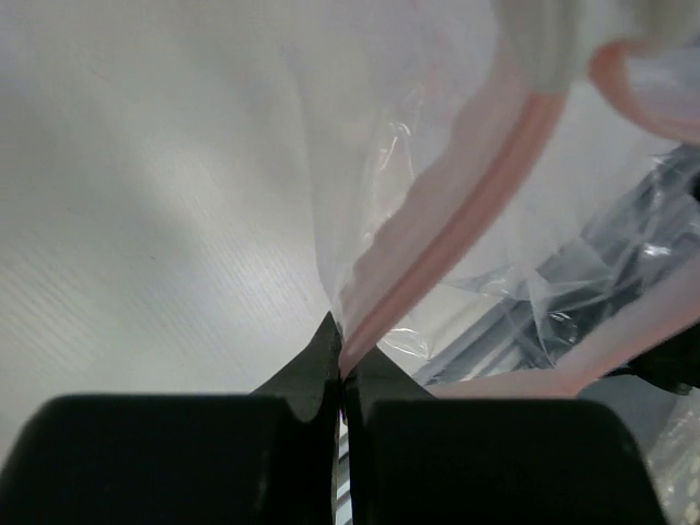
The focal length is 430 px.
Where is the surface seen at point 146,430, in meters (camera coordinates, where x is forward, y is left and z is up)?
(0.032, 0.015, -0.012)

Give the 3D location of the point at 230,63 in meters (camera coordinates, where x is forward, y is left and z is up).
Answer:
(0.265, 0.076, 0.127)

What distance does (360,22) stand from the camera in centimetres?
29.8

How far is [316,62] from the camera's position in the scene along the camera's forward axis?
0.290 meters

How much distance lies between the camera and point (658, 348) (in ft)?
1.258

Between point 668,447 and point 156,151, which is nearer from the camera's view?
point 156,151

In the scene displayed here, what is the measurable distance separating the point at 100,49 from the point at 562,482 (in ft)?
0.945

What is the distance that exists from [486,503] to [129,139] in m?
0.275

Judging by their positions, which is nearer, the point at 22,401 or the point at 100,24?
the point at 100,24

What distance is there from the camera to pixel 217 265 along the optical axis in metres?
0.288

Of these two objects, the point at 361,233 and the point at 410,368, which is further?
the point at 410,368

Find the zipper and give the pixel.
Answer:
(470, 197)

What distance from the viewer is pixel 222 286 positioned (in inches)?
11.52

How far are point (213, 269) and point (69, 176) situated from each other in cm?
9.8

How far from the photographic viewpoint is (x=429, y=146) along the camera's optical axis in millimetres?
346

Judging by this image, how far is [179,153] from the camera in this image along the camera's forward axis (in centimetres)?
26.2

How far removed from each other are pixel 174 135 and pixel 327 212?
11.5 centimetres

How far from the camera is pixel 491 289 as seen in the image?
0.418m
